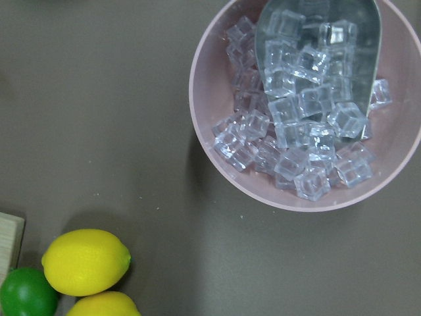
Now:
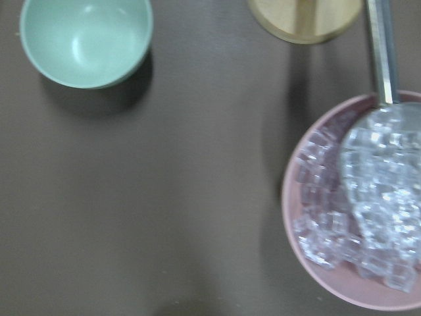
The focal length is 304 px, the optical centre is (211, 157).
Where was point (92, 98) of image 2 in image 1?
out of view
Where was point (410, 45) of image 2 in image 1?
out of view
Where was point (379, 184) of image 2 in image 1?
[297, 76]
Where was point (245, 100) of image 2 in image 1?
[196, 0]
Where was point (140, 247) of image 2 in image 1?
[69, 132]
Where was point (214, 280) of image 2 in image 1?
[136, 177]
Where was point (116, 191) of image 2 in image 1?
[54, 74]
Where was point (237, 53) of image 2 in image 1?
out of view
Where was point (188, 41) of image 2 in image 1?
out of view
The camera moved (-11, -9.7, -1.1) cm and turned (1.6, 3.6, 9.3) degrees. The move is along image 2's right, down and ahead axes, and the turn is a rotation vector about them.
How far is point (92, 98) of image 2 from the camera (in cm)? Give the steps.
Match in image 1: out of view, so can't triangulate
Estimated depth ≈ 36.7 cm
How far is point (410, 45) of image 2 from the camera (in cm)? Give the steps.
Match in image 1: out of view, so can't triangulate
Estimated depth ≈ 37.3 cm
